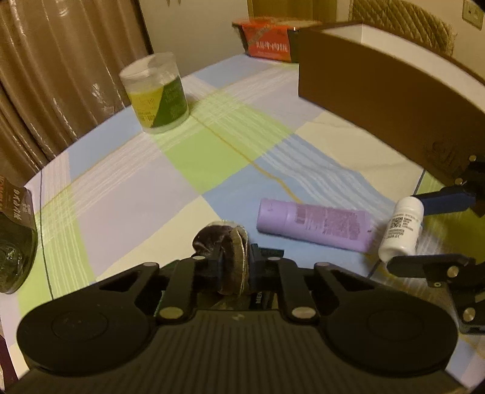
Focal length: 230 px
**Suppose the dark fabric scrunchie got nudged directly away from the bottle at x=402, y=230. Would it move to the right or left in the image?**
Left.

**With pixel x growing to the right, is the x of the dark fabric scrunchie minus the x of the purple tube positive or negative?**
Negative.

**With focus locked on the purple tube, does the bottle at x=402, y=230 sit in front of the focus or behind the focus?**
In front of the focus.

**Would turning the camera right swing it toward or away from the bottle at x=402, y=230?**
Toward.

